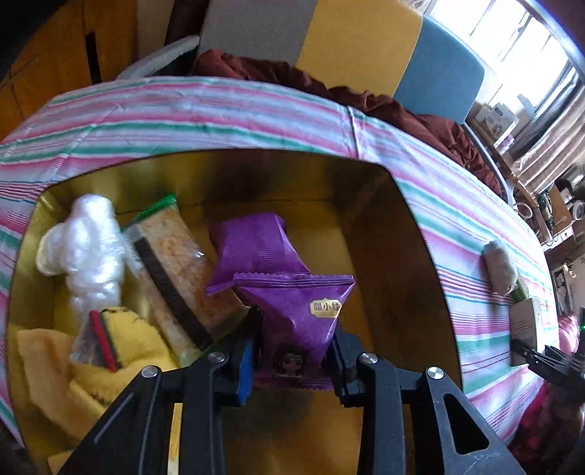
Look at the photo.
For the log: distance between the spot at pixel [442, 254] and the long cracker pack at pixel [179, 263]? In centimeters, please. Number only. -> 24.1
From this vantage point, how far off is the spot at pixel [227, 188]? In centimeters, please. Number only. -> 15.2
Point to a purple snack packet. -> [297, 313]
